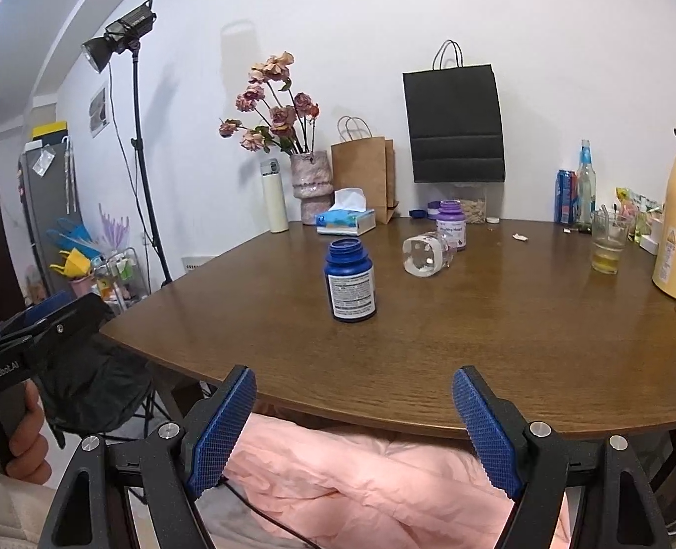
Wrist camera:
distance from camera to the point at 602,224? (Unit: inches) Maybe 15.1 inches.
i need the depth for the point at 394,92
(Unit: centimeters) It's about 79.4 centimeters away.
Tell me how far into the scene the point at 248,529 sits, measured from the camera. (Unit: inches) 9.1 inches, roughly.
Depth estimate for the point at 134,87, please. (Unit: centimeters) Somewhere near 77.9 centimeters.
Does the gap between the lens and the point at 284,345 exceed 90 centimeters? No.
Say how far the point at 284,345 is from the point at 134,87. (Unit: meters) Approximately 1.133 meters.
